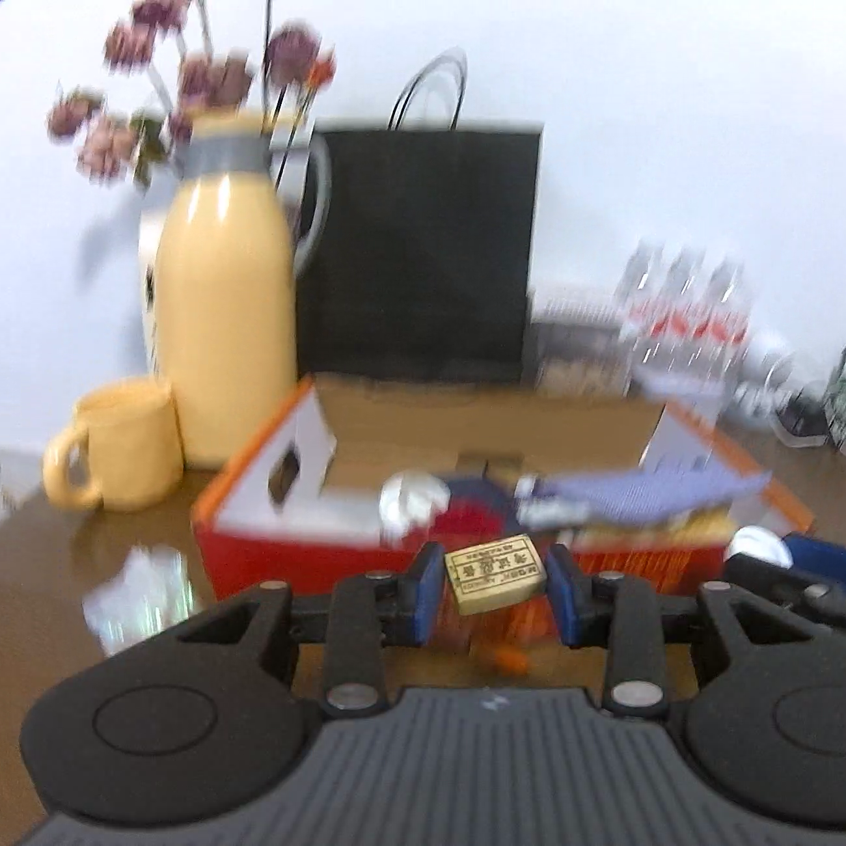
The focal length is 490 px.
how wide would u say the small tan block is
(in millimetres) Roughly is fine. Format: JSON
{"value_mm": 26}
Who is nearer to the camera, the small tan block or the yellow mug? Format: JSON
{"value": "small tan block"}
